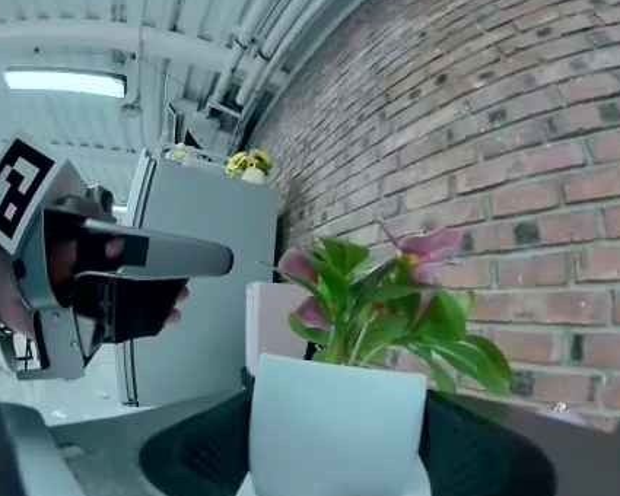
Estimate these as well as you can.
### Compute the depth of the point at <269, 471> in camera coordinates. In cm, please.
5.4

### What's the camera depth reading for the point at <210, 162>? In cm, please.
135.4

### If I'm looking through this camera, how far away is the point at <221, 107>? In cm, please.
164.4

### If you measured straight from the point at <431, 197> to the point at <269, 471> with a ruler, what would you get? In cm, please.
47.9

